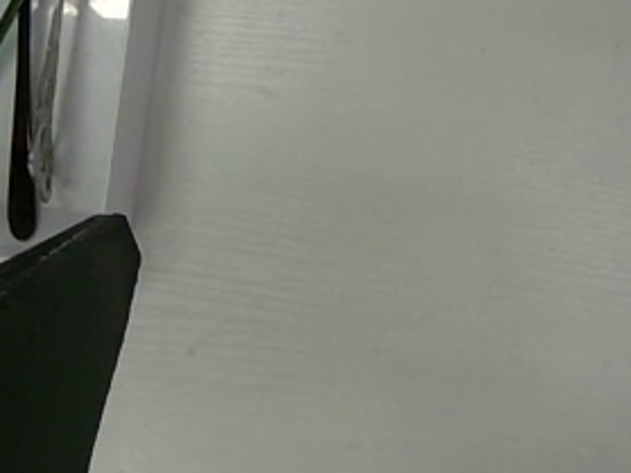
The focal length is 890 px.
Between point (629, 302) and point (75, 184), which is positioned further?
point (75, 184)

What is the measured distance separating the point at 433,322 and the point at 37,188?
17.0 centimetres

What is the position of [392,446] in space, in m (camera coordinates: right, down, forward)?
(0.032, 0.083, 0.372)

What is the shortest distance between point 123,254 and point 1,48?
0.855 ft

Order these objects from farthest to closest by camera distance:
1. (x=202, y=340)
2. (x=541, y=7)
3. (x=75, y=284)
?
(x=202, y=340), (x=541, y=7), (x=75, y=284)

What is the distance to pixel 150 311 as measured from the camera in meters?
0.381

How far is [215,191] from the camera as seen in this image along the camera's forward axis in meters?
0.375

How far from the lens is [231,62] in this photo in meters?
0.372

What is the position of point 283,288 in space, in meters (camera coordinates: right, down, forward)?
(-0.012, 0.020, 0.374)

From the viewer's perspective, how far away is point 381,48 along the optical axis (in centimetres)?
36.4

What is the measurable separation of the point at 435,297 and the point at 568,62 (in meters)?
0.111

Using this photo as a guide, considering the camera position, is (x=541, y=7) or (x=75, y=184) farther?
(x=75, y=184)

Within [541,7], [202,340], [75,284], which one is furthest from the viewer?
[202,340]

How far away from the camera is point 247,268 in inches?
14.77

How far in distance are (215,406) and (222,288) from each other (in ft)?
0.156

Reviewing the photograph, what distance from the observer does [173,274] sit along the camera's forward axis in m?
0.379

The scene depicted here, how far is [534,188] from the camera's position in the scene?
35.9 cm

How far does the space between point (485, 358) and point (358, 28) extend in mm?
145

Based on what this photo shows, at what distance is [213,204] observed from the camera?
0.376m

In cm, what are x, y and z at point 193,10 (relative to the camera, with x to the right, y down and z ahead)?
(-5.1, -9.5, 37.2)

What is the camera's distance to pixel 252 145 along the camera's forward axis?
37.2 centimetres

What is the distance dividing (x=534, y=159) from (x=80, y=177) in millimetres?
188
